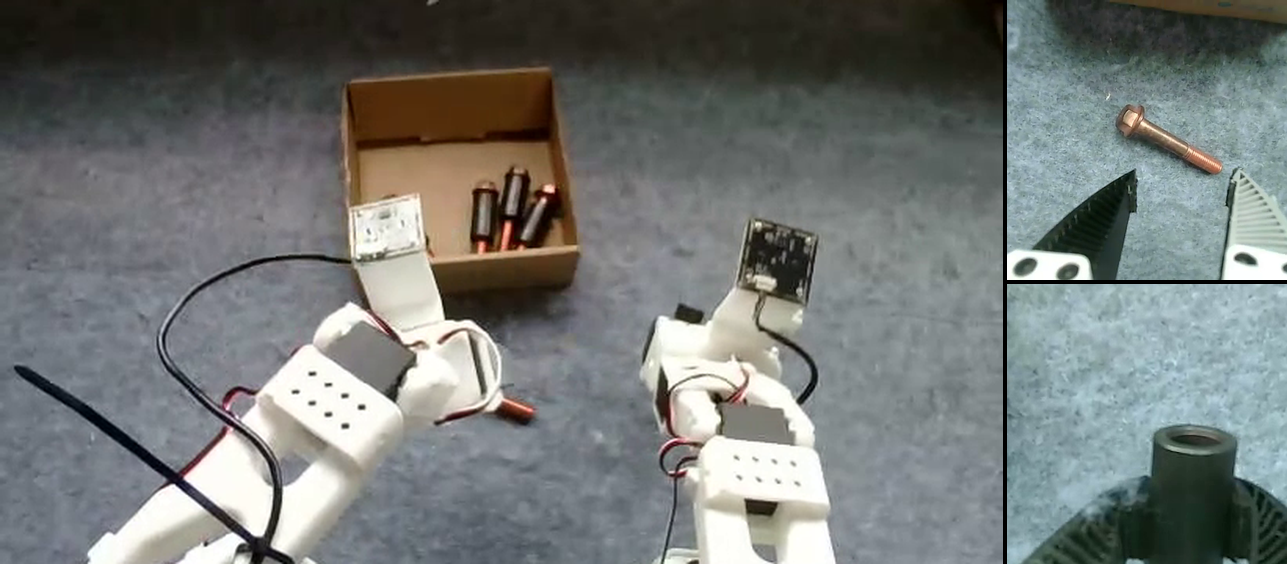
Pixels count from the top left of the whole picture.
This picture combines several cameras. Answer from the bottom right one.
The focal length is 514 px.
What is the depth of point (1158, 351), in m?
0.17
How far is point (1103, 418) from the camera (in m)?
0.17
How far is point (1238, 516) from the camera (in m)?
0.11
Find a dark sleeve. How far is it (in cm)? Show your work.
Position in the image: (1190, 507)
Endpoints: (1150, 507), (1233, 518)
Size in the image = √((1233 − 1150)² + (518 − 507)²) = 84 px
Physical size ≈ 1.9 cm
Distance = focal length × physical size ÷ size in the image = 514 × 1.9 ÷ 84 = 11.6 cm
